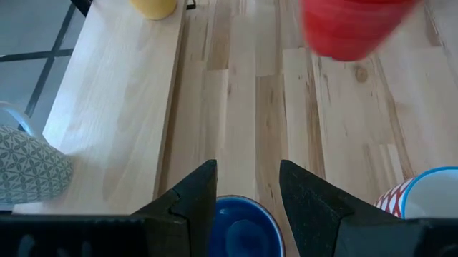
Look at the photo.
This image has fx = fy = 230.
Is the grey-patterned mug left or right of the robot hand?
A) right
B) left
B
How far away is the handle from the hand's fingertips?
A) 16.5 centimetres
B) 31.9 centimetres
B
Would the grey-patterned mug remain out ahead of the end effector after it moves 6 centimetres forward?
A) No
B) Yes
B
